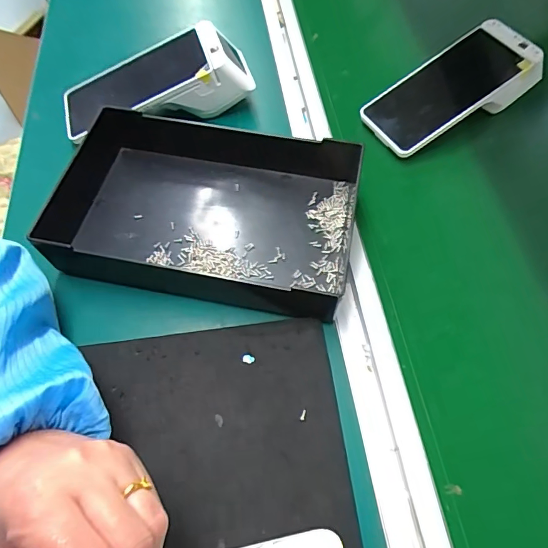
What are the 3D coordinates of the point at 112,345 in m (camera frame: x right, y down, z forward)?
(-0.131, 0.058, 0.340)

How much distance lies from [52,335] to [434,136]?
40.8 cm

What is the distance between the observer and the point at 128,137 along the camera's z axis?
42.9cm

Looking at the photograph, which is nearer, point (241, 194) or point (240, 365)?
point (240, 365)

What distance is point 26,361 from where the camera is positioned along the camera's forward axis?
0.858ft

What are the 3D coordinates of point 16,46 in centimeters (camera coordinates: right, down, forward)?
(-69.2, -61.2, 112.7)

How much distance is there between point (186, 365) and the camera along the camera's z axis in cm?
33.1

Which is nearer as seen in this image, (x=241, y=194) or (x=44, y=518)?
(x=44, y=518)

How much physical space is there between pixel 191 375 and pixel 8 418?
0.452 feet

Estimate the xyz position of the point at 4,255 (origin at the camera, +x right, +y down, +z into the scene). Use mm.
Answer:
(-197, -14, 306)

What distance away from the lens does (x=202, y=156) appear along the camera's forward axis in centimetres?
43.8

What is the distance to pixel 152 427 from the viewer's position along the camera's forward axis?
0.308 meters

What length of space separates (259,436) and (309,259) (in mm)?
158

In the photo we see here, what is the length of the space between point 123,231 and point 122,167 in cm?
8.7

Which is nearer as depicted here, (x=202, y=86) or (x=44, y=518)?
(x=44, y=518)

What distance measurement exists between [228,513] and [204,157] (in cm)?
32.6

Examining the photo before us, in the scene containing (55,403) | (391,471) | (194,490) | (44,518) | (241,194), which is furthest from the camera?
(241,194)

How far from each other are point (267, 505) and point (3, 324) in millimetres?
207

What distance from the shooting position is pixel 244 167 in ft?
1.428

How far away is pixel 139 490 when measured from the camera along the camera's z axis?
0.192 meters

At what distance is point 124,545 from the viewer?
0.551 ft

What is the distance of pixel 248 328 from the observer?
345mm

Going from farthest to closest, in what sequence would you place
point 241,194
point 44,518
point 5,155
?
point 5,155
point 241,194
point 44,518
